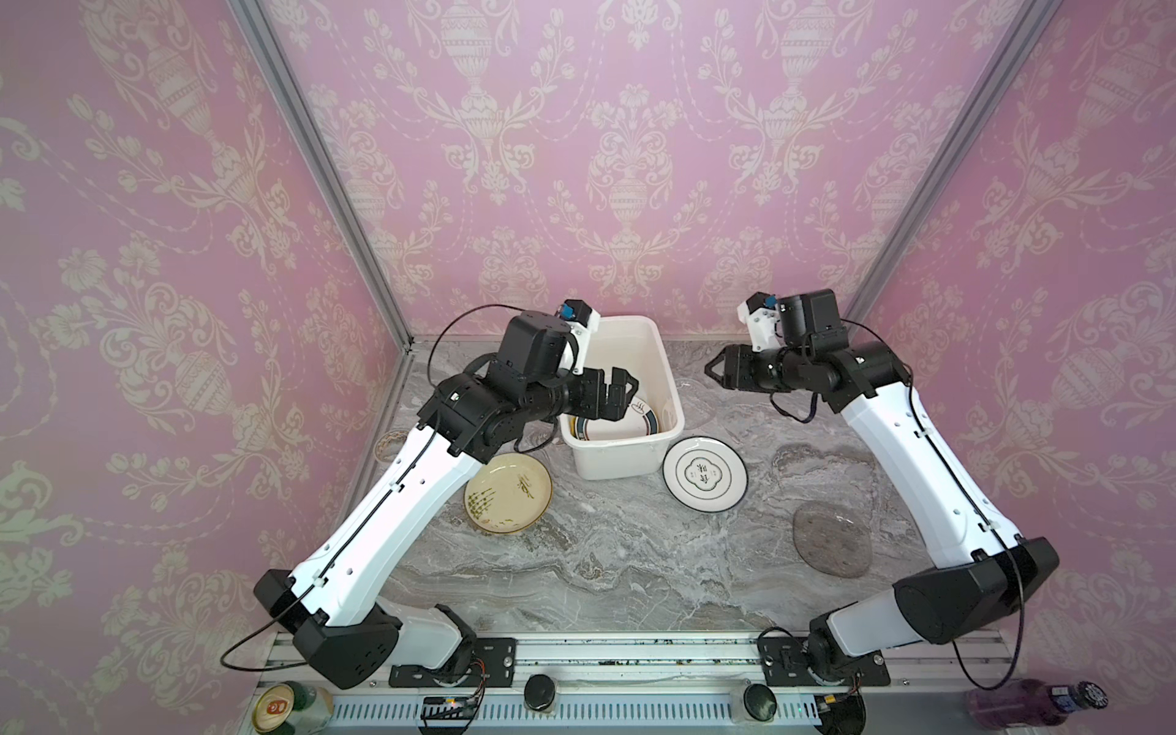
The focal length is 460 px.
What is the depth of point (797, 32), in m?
0.740
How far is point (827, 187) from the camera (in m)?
0.945
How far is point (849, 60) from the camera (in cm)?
76.8
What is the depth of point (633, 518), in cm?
91.7
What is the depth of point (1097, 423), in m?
0.628
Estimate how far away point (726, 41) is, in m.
0.751
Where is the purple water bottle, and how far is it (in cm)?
(991, 705), 67.9 cm
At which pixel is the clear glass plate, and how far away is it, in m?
(832, 538), 0.890 m
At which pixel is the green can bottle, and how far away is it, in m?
(290, 707), 0.625 m
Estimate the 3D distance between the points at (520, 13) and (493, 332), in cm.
71.8
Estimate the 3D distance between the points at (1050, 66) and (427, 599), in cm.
134.4
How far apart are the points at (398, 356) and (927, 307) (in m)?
1.294
